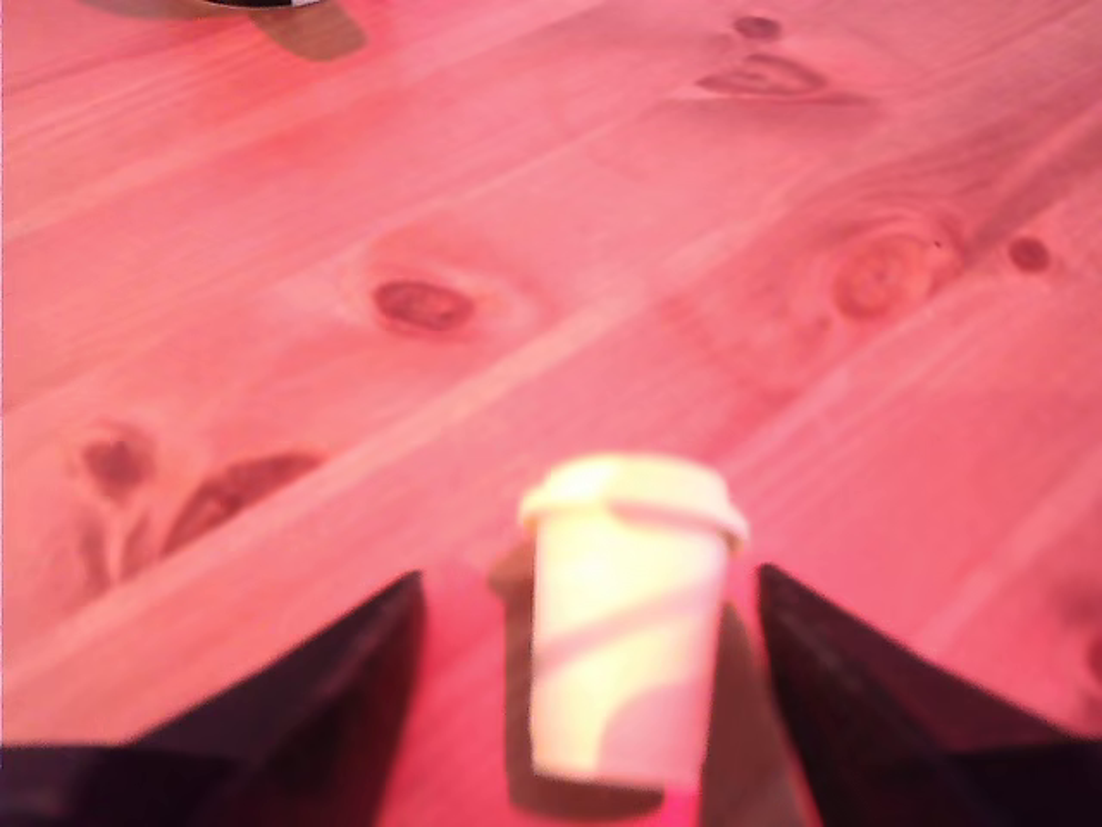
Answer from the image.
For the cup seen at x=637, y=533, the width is 26 mm.
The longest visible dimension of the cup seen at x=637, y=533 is 44 mm.
